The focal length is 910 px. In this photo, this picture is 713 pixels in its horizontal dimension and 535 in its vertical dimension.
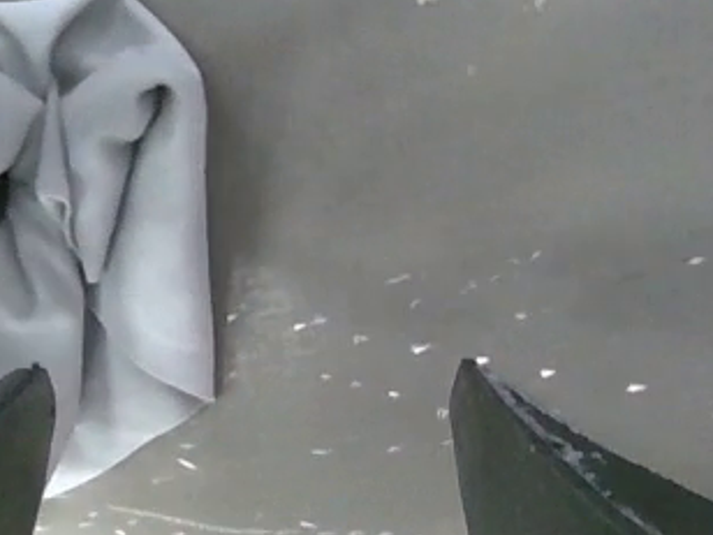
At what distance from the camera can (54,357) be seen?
184 mm

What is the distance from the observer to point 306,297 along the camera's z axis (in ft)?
0.585

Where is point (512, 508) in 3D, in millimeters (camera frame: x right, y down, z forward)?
(20, 31, 118)

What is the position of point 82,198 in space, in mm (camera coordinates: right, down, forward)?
(-55, -14, 178)

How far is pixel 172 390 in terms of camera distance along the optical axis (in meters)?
0.191

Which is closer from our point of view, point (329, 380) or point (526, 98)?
point (526, 98)

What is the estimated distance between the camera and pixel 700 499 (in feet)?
0.314

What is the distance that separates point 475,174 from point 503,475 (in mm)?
60

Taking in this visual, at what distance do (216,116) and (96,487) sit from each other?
0.305 ft

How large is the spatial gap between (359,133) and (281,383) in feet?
0.177

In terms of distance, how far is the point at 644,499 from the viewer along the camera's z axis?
0.094 m

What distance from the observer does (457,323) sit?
0.172 m

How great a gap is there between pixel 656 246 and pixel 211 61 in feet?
0.283

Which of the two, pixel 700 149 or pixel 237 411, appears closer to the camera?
pixel 700 149

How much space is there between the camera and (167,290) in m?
0.185

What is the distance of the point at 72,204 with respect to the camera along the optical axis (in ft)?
0.587

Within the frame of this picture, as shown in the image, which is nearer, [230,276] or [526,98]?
[526,98]

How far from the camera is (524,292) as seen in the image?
16.7 cm

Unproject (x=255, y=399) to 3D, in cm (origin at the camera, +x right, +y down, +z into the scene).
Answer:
(-2.1, 2.7, 18.8)

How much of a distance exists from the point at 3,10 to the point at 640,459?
0.147 metres

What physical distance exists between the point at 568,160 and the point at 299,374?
2.63 inches
